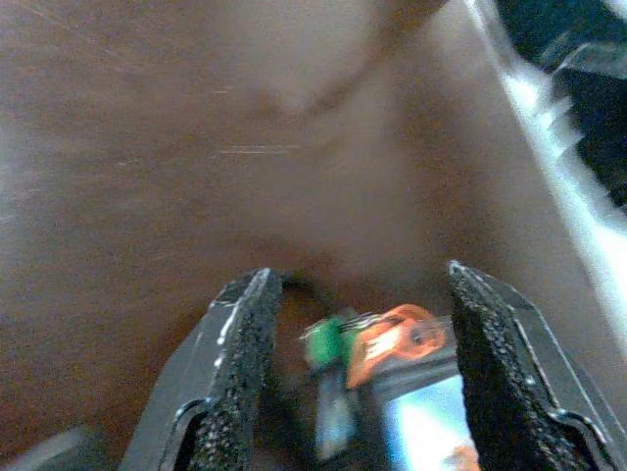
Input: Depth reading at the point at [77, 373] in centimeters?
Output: 9.2
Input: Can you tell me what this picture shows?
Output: A blurry view of a brown surface with two open black gripper fingers, and between them a cluster of items including something green, something orange and a dark-framed object with a bright pale-blue area.
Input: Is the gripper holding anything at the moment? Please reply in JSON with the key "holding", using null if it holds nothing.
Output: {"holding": null}
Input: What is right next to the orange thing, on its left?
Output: A small green object
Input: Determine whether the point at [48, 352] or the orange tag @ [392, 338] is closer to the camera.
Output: point at [48, 352]
